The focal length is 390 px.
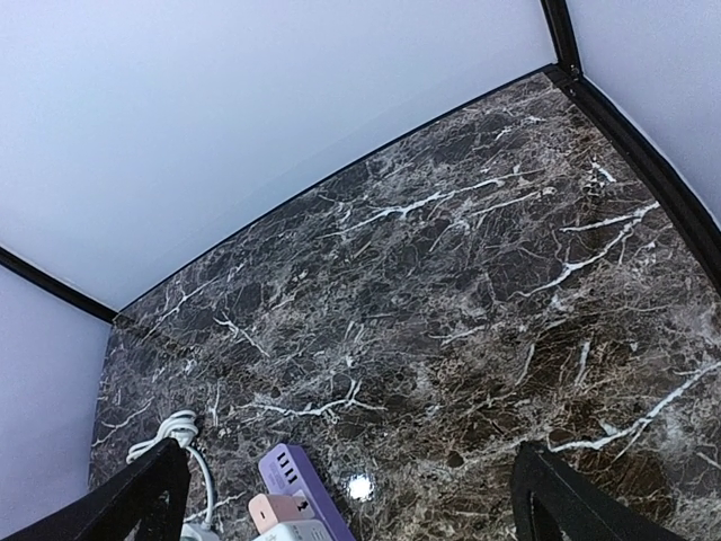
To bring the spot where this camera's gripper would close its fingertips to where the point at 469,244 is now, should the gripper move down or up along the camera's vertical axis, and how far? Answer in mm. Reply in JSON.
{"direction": "up", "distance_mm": 83}

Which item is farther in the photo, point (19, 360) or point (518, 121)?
point (19, 360)

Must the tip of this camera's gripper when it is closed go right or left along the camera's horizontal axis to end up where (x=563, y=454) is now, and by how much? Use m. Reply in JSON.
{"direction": "right", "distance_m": 0.182}

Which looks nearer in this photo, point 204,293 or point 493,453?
point 493,453

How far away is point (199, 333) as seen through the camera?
63.1cm

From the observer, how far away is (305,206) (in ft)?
2.071

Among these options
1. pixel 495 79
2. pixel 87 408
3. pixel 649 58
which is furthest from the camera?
pixel 87 408

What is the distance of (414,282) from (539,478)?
0.369m

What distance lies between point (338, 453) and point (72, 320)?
848 millimetres

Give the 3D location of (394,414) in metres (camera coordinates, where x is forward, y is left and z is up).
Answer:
(0.377, -0.046, -0.147)

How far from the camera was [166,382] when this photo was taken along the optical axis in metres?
0.622

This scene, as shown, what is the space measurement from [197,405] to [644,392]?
58.3 centimetres

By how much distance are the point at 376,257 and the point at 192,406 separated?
0.373 metres

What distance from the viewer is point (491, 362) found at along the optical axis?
0.348 meters

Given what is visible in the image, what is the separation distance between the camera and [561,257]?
0.355 meters

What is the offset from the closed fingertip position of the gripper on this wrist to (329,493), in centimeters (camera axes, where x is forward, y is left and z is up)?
(27.5, 2.2, -18.6)

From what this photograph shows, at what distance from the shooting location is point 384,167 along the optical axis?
570mm

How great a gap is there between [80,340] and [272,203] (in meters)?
0.652

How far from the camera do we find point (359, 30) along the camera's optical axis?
0.467 m

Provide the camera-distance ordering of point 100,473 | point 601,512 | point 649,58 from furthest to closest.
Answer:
point 100,473 > point 649,58 > point 601,512

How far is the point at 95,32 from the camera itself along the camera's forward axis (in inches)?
15.64

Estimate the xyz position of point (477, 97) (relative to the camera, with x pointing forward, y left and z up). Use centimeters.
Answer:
(55.4, -20.3, 27.8)

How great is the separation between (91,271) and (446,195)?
82.3 centimetres

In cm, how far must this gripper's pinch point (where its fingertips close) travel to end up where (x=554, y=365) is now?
28.9

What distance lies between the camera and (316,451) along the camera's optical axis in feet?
1.321

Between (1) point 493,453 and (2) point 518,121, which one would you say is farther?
(2) point 518,121

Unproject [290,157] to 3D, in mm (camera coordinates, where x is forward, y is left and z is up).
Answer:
(629, 101, 192)
